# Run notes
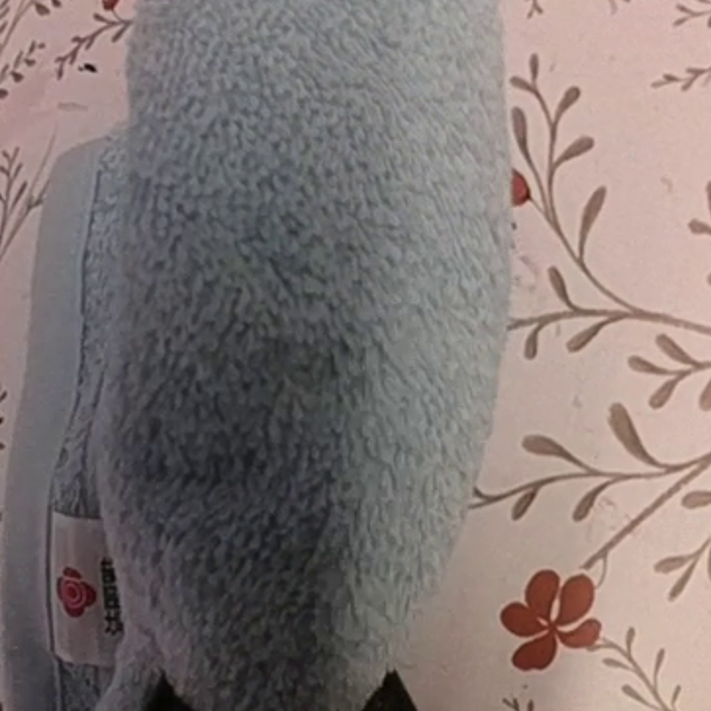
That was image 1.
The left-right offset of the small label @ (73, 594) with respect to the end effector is 38 millimeters to the left.
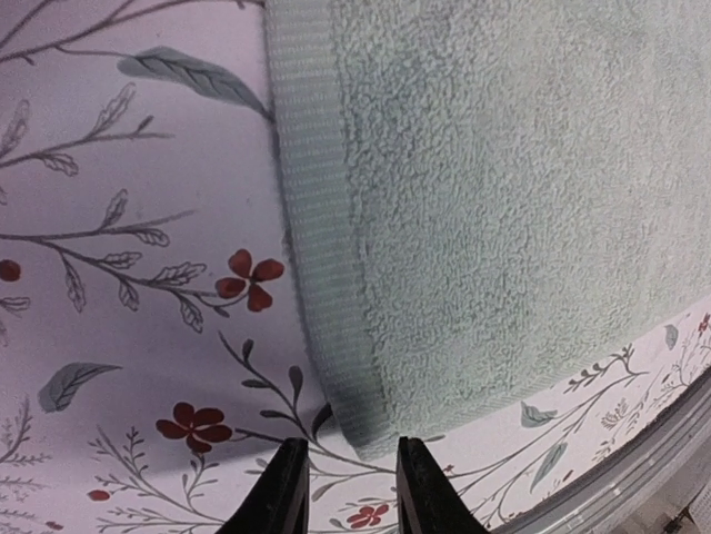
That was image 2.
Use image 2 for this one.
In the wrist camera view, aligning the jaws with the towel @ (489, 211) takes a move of 36 millimeters to the right and 58 millimeters up.
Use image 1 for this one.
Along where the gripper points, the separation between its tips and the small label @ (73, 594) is 20 millimeters.
